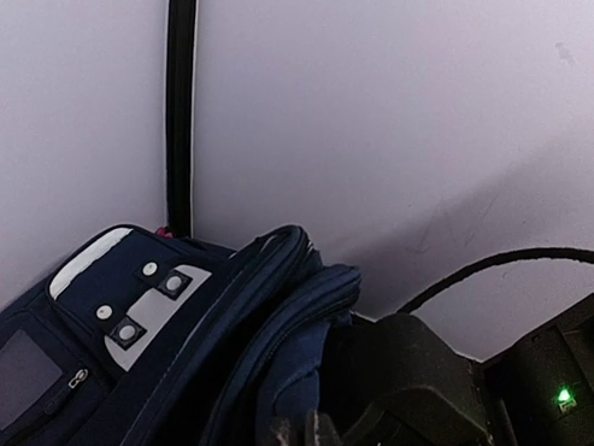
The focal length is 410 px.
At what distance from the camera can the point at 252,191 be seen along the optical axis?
62.9 cm

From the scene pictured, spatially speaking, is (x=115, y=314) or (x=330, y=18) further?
(x=330, y=18)

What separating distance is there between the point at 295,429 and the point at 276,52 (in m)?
0.509

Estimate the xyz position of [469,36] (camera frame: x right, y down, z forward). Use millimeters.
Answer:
(190, -203, 395)

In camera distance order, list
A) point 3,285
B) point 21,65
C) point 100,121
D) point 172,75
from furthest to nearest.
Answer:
point 172,75
point 100,121
point 3,285
point 21,65

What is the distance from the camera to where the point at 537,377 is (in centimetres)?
15.2

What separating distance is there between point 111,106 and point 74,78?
0.257 ft

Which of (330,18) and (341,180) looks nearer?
(330,18)

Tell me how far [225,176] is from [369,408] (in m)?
0.554

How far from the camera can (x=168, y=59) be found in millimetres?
572

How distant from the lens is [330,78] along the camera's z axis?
19.54 inches

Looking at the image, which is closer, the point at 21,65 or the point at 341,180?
the point at 21,65

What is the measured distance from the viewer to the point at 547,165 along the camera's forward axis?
40.9cm

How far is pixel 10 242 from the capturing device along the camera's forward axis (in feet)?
1.392

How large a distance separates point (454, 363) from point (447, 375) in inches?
0.74

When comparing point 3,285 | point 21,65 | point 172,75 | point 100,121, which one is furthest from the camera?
point 172,75

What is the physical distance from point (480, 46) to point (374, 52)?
0.126 m

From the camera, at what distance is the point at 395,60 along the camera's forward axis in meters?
0.447

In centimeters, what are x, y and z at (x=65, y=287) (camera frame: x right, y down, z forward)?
(-24.3, 6.9, 38.5)

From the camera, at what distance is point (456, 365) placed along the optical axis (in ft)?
0.499

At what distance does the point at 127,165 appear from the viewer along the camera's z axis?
0.577m

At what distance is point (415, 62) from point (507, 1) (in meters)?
0.130

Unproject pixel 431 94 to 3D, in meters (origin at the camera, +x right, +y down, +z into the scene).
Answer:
(0.156, -0.147, 0.444)
